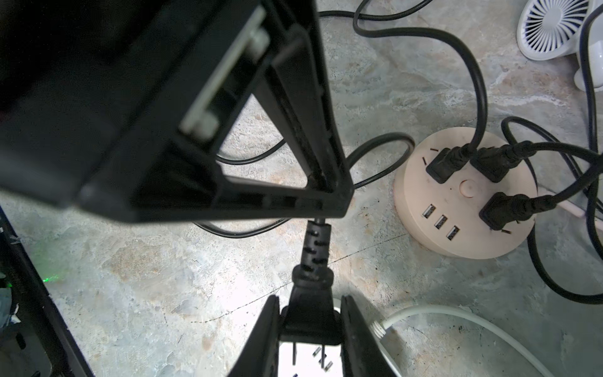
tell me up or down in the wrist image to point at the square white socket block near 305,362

Down, as the camera sees it.

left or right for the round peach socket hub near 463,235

The round peach socket hub near 463,235? right.

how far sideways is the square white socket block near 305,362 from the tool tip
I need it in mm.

2 mm to the left or so.

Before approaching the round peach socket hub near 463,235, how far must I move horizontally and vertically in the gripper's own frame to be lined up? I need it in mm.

To line the gripper up with the round peach socket hub near 463,235 in its own frame, it should move 128 mm to the right and 24 mm down.

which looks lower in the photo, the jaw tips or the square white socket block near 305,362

The square white socket block near 305,362 is lower in the photo.

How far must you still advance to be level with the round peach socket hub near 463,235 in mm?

The round peach socket hub near 463,235 is 78 mm ahead.

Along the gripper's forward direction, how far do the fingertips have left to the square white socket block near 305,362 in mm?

Still 26 mm.

